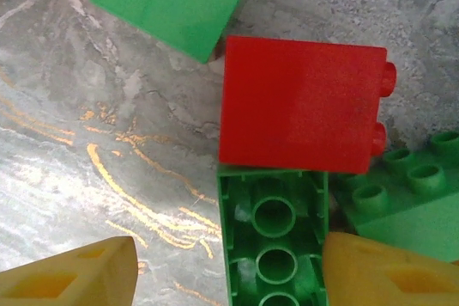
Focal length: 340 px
Distance from the claw tips to the red square lego brick at <298, 107> is estimated at 2 inches.
In the wrist camera frame, the gripper points at the green lego brick at <275, 261> by going down.
With the gripper as reference, the green lego brick at <275, 261> sits to the right.
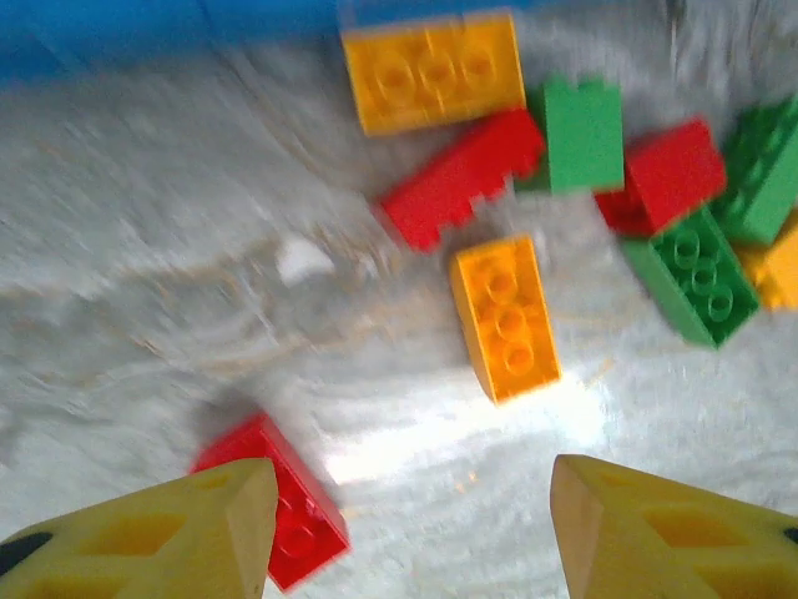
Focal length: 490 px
Distance from the claw tips to the orange brick is estimated at 5 inches.
